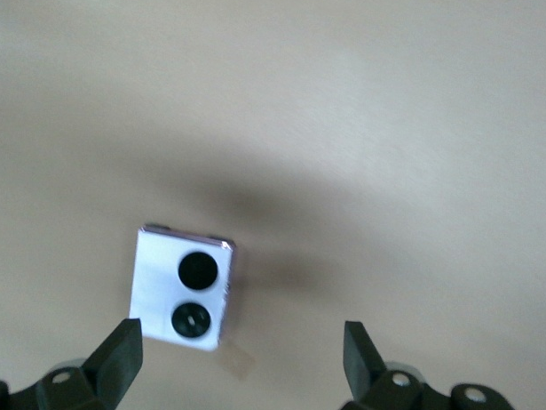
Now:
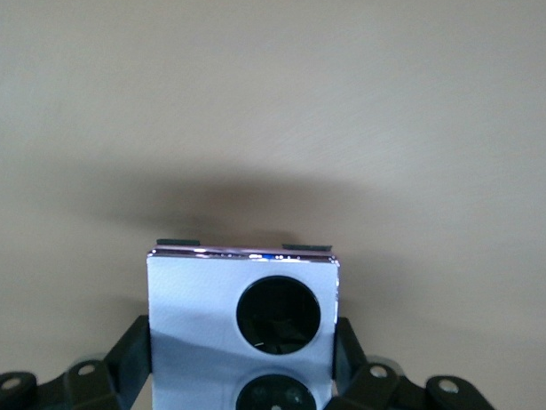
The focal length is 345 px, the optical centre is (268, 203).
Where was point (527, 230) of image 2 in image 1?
[431, 222]
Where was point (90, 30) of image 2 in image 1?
[149, 35]
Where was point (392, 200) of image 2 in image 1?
[340, 186]
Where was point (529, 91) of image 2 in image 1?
[447, 124]
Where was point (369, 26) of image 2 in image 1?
[342, 61]
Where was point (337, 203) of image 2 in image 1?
[301, 182]
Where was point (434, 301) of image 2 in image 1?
[358, 261]
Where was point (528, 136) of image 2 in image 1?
[442, 156]
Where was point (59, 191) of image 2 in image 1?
[111, 143]
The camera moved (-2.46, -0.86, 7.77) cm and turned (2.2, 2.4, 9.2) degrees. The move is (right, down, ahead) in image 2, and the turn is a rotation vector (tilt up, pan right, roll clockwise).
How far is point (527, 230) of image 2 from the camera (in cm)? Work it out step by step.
Same point in image 1: (431, 222)
Lens distortion: small
With the camera's turn undone = (431, 222) rotated by (-2.2, -2.4, -9.2) degrees = (416, 210)
Disparity in x = 416 - 527 = -111 px
Pixels from centre = 416 - 268 = 148 px
Depth = (focal length * move right - pixels from centre * move ahead) / disparity = (345 * (-2.46) - 148 * 7.77) / (-111) = (-848.7 - 1149.96) / (-111) = -1998.66 / (-111) = 18.0 cm
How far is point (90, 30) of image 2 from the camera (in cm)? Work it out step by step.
Same point in image 1: (149, 35)
Lens distortion: small
With the camera's turn undone = (149, 35) rotated by (-2.2, -2.4, -9.2) degrees = (110, 71)
Disparity in y = 71 - 30 = 41 px
Pixels from centre = 71 - 203 = -132 px
Depth = (focal length * move down - pixels from centre * move ahead) / disparity = (345 * (-0.86) - (-132) * 7.77) / 41 = (-296.7 - (-1025.64)) / 41 = 728.94 / 41 = 17.8 cm
